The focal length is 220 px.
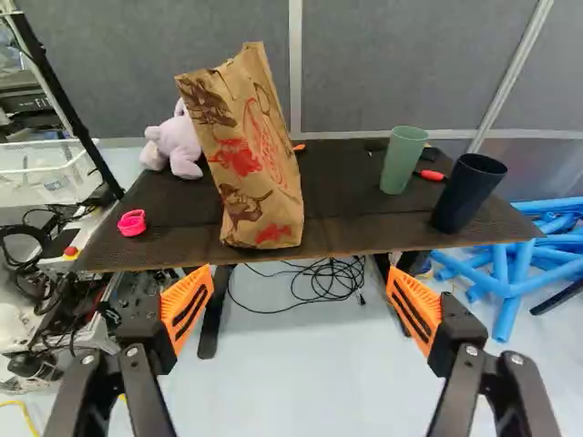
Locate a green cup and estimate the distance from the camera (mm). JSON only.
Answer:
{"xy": [403, 159], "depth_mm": 556}

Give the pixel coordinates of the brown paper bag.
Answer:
(254, 155)

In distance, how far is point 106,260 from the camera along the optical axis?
0.448 m

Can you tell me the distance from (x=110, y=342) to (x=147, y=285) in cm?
28.2

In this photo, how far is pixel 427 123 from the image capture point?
1.028m

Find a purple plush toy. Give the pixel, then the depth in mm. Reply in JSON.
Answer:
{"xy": [177, 143], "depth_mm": 634}

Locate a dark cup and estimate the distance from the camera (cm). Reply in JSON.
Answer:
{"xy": [468, 192], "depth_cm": 45.4}

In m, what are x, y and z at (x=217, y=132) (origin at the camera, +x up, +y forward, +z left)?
(0.126, 0.286, 0.109)

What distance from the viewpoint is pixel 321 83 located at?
83.8 cm

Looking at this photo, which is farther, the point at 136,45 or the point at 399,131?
the point at 136,45

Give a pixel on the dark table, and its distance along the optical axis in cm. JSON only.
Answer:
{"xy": [342, 214], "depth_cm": 57.0}

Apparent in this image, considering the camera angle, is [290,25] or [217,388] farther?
[217,388]

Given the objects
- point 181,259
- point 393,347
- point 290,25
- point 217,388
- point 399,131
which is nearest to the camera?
point 181,259

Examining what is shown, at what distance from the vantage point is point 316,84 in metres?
0.838

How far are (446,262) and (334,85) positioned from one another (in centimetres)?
106.2

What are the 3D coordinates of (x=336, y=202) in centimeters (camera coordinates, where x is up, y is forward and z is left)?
(7.2, 60.9, -10.3)

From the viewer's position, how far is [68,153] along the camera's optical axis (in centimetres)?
74.3

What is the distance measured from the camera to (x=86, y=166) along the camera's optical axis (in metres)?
0.640

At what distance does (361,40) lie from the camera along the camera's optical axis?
2.504ft

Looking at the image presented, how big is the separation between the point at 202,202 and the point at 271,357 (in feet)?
2.306

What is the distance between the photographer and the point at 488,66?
89.2 centimetres

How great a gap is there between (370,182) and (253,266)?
822 mm
